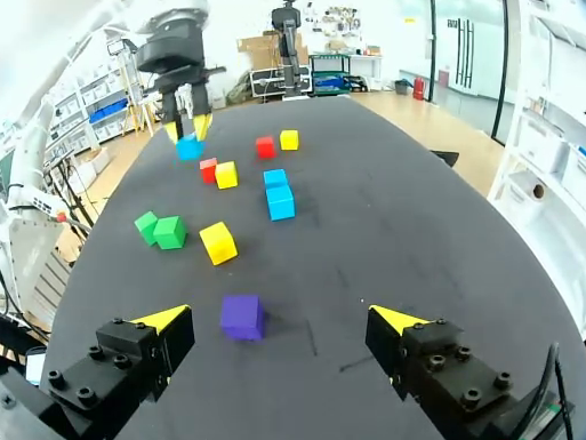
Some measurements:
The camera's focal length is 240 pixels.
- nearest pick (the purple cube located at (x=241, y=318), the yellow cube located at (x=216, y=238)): purple cube
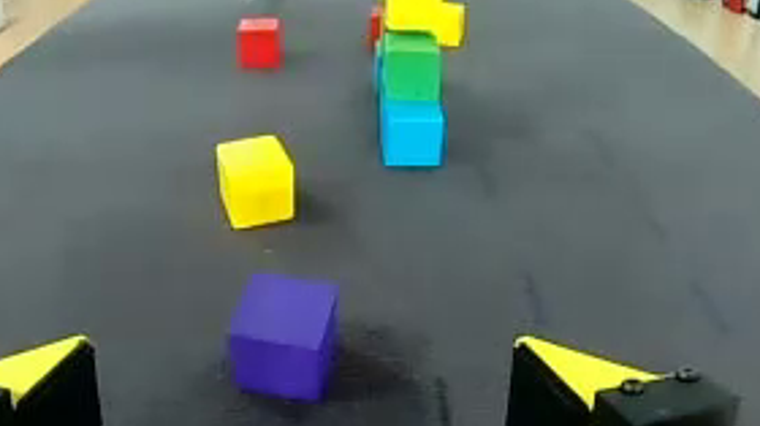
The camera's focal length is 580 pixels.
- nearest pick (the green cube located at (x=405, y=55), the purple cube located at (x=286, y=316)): purple cube
